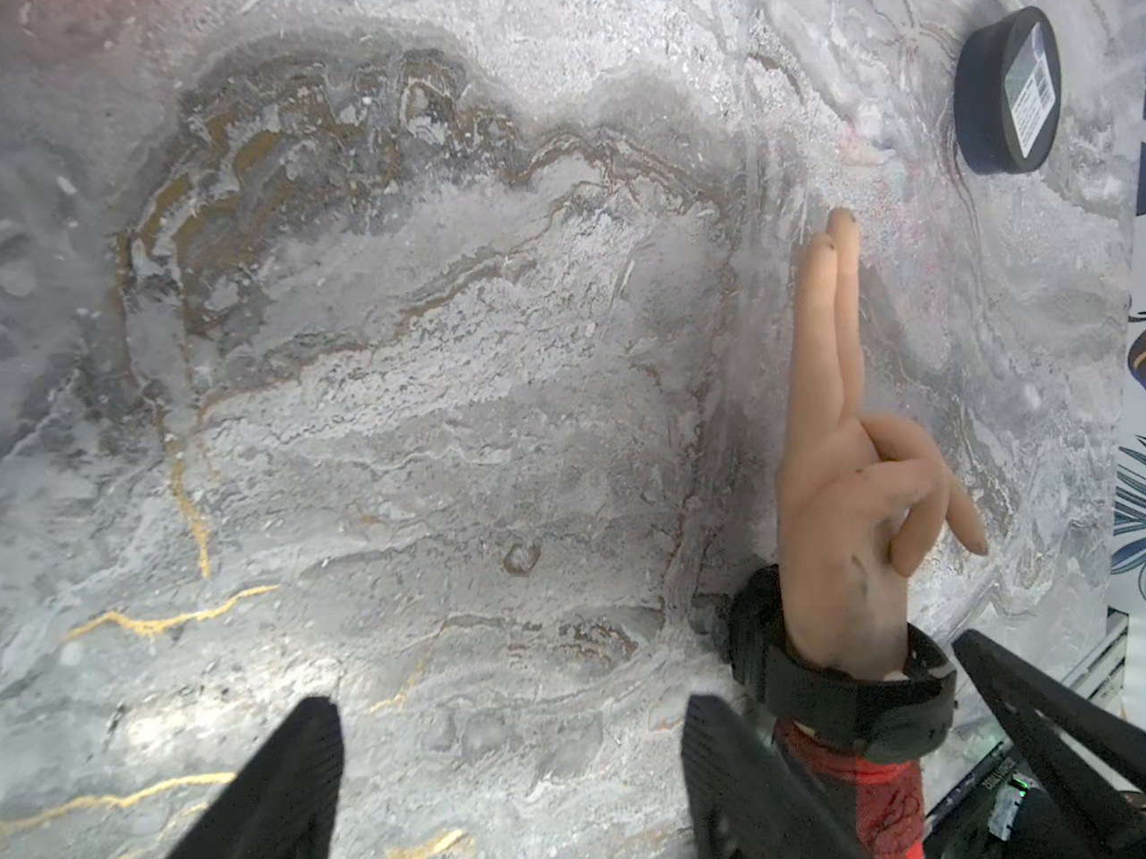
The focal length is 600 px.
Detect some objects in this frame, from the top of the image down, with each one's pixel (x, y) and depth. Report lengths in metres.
black round container: [1008, 91]; 0.319 m
black wristband: [893, 721]; 0.228 m

